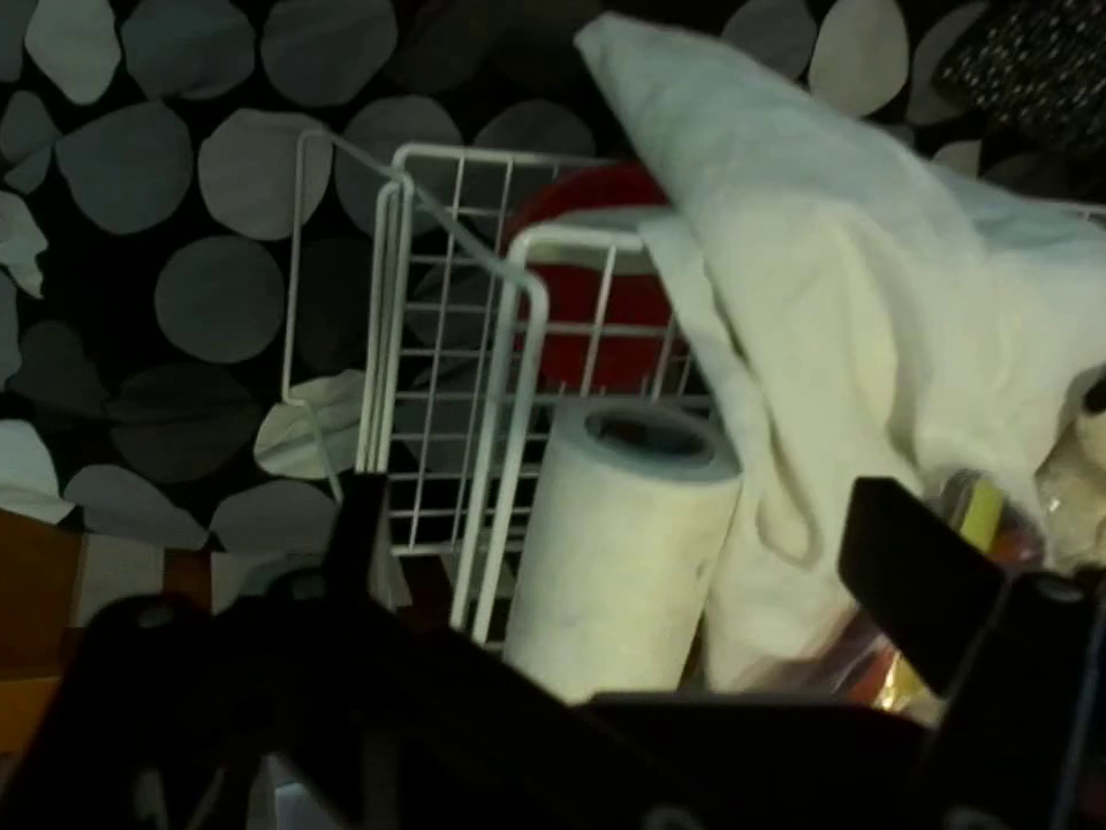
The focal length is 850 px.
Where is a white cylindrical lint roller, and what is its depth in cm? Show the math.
Location: (642, 476)
Edges: (528, 532), (710, 576)
Span in pixels = sqrt((710 - 528)^2 + (576 - 532)^2) = 187 px
Actual span: about 5.8 cm
Depth = focal length * actual span / span in pixels = 850 * 5.8 / 187 = 26.4 cm
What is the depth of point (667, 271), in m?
0.268
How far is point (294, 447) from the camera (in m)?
0.636
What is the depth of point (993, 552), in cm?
28.4
